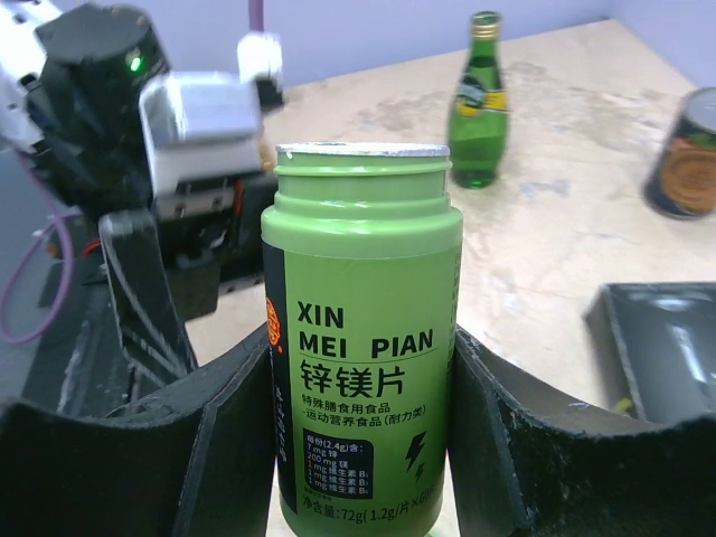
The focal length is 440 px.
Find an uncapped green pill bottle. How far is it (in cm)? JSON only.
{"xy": [364, 257], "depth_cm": 8.7}
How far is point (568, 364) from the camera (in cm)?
38.6
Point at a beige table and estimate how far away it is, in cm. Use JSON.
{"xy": [559, 247], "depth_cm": 46.1}
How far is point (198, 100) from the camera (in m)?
0.18
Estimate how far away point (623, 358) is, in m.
0.33
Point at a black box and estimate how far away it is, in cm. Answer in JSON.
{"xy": [660, 348], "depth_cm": 32.9}
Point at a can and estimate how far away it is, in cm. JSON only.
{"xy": [685, 151], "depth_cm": 41.1}
